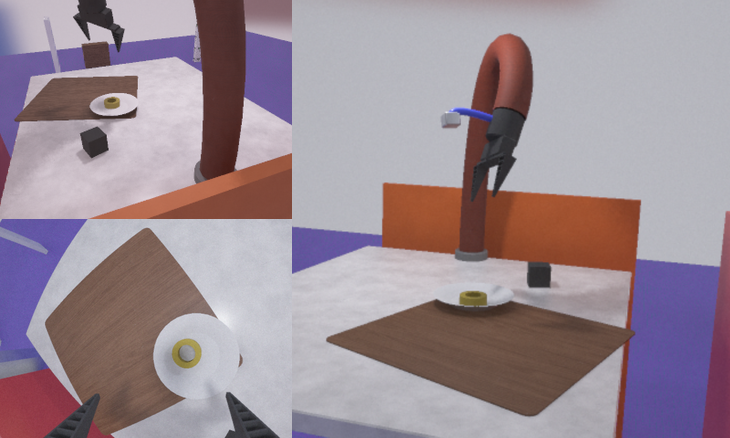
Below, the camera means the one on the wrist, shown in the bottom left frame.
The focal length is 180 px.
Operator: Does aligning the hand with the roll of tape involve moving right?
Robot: yes
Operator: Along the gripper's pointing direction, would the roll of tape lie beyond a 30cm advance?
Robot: no
